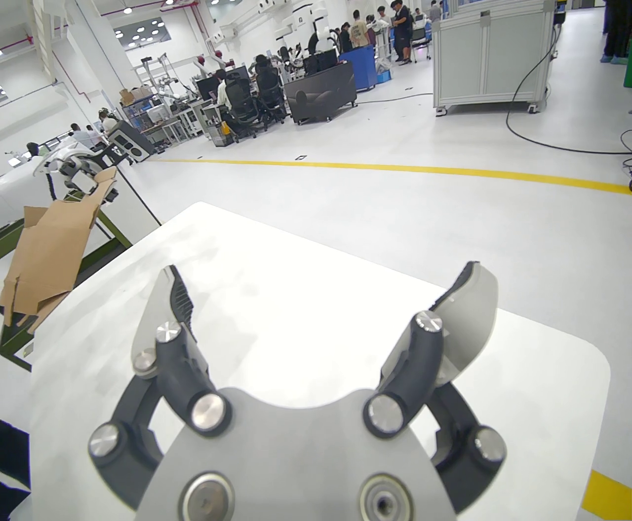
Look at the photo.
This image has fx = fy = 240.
Check: the spot at (139,365) nearer than 99 millimeters to camera? Return a boolean.
Answer: True
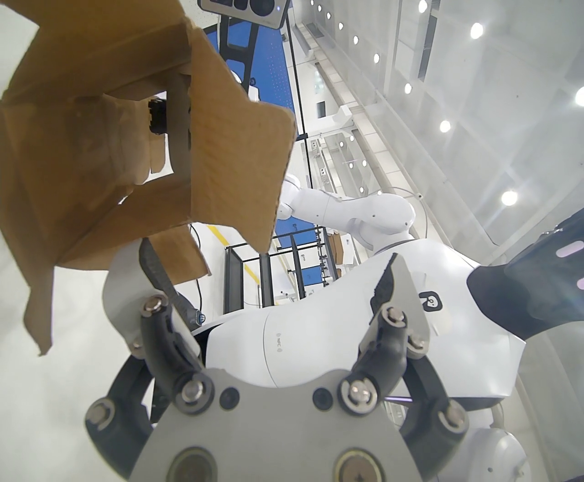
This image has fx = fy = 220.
Check: the spot at (357,31) nearer than 3000 millimeters to camera? Return a boolean.
Answer: False
